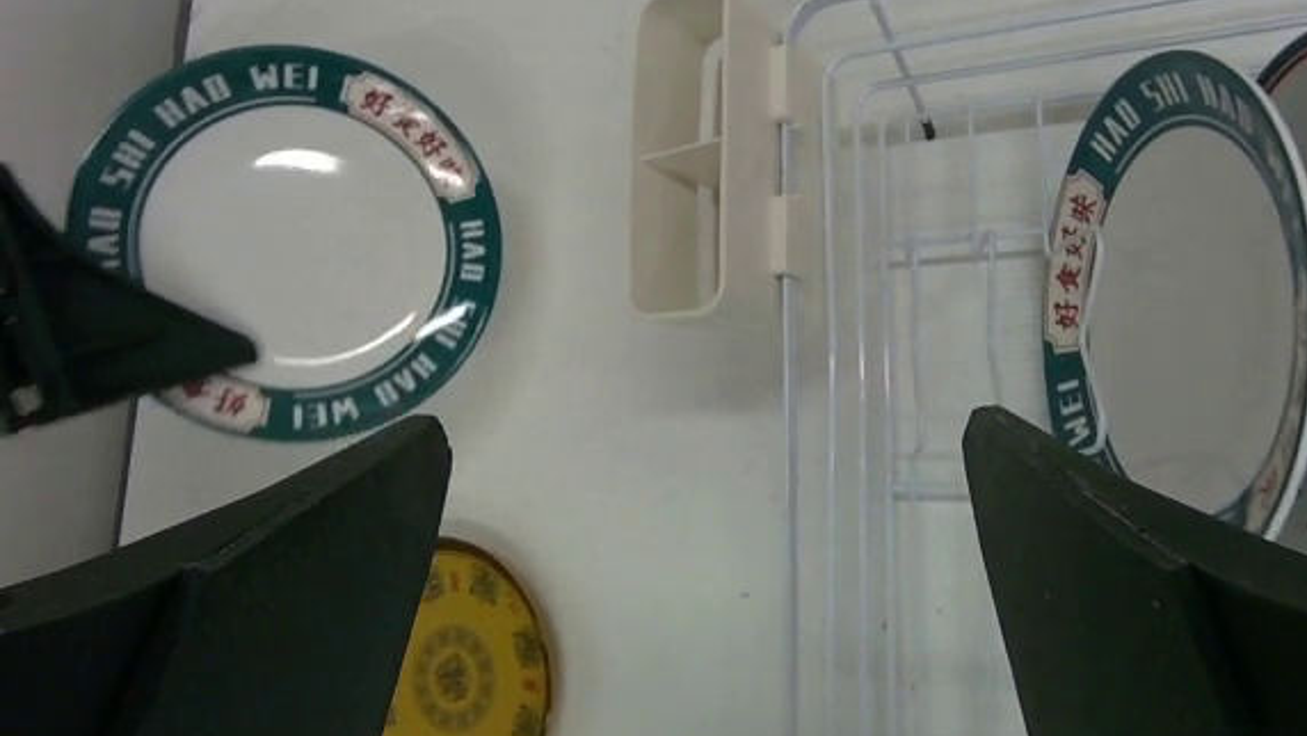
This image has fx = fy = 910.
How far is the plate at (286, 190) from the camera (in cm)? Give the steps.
True size: about 14.6 cm
Edge pixels: (181, 301), (467, 142)
Size in the image = sqrt((467 - 181)^2 + (301 - 142)^2) = 327 px
Depth = focal length * true size / size in the image = 910 * 14.6 / 327 = 40.6 cm
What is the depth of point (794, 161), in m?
0.343
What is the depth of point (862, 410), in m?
0.430
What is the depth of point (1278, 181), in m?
0.238
